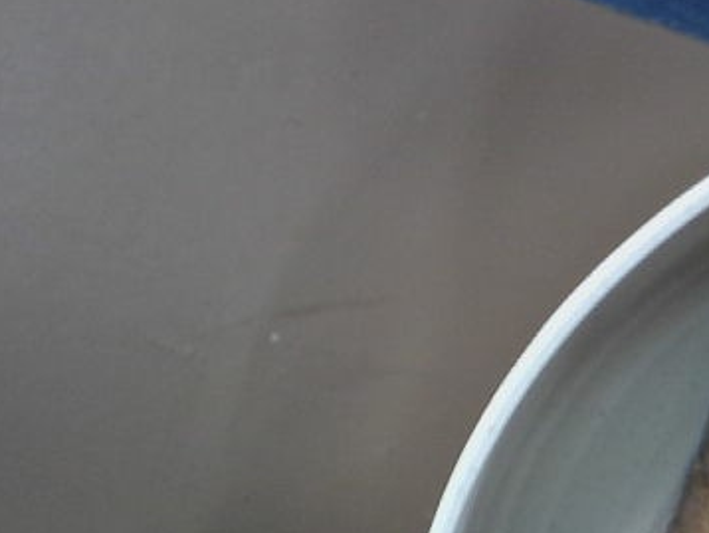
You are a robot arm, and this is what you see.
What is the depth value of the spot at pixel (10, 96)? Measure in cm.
14.3 cm
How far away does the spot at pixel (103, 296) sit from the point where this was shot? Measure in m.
0.151 m
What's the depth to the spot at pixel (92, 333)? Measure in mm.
152 mm
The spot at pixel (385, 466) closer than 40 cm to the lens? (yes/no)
Yes
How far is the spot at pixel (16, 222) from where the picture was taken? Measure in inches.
5.8 in
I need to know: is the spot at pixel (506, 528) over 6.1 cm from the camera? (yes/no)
Yes
